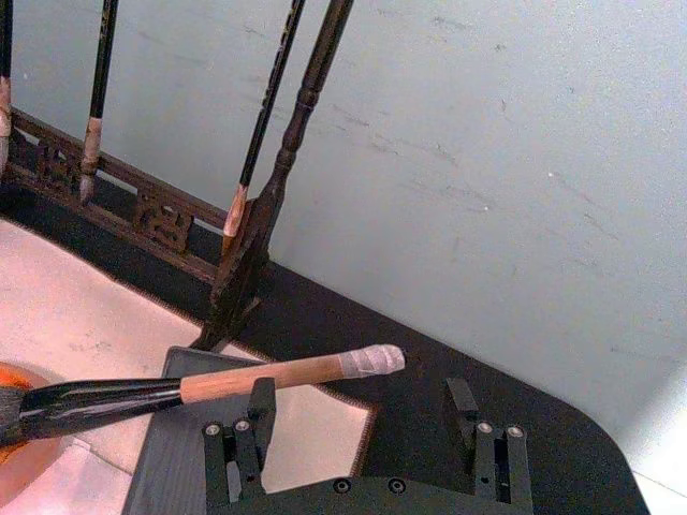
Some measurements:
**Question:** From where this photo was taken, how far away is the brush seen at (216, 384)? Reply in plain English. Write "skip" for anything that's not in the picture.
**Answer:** It's 21.3cm away.

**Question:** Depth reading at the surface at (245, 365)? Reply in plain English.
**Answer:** Roughly 26.1cm from the viewpoint.

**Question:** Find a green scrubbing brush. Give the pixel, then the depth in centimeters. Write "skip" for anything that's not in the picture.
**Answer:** skip

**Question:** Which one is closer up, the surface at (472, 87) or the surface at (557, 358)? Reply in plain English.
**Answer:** Looks like the surface at (472, 87).

